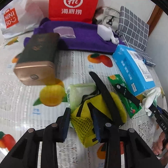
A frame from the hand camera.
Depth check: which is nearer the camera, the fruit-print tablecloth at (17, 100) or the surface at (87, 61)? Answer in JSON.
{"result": "fruit-print tablecloth at (17, 100)"}
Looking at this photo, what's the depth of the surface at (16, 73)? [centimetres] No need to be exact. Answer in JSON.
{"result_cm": 11}
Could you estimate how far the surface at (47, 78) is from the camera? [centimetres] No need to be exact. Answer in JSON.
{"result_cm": 14}
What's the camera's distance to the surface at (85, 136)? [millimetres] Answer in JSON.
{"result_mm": 94}
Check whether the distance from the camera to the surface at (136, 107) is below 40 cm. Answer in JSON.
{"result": true}
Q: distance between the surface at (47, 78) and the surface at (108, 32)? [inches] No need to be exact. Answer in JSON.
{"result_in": 11}
